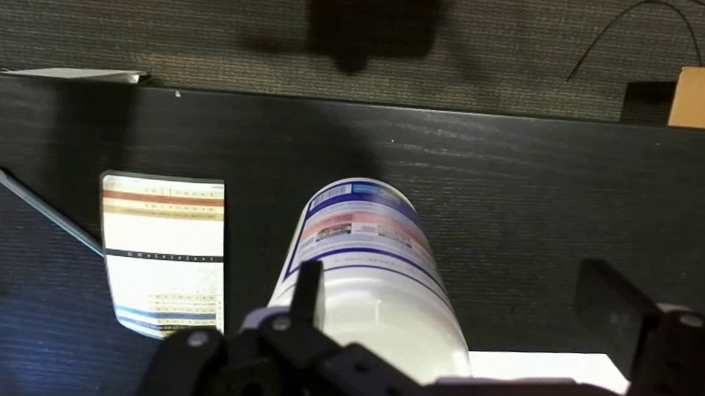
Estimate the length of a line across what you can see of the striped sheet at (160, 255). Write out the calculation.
Real size ~ 10.1 cm
Edge pixels: (105, 255), (223, 255)
Size in pixels = 223 - 105 = 118 px
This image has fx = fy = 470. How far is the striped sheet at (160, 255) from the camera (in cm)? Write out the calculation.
Depth = focal length * real size / size in pixels = 470 * 10.1 / 118 = 40.2 cm
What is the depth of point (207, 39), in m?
1.07
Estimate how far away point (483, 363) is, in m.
0.45
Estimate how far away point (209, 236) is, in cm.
40.1
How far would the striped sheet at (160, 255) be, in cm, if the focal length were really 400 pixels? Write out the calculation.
Depth = focal length * real size / size in pixels = 400 * 10.1 / 118 = 34.2 cm
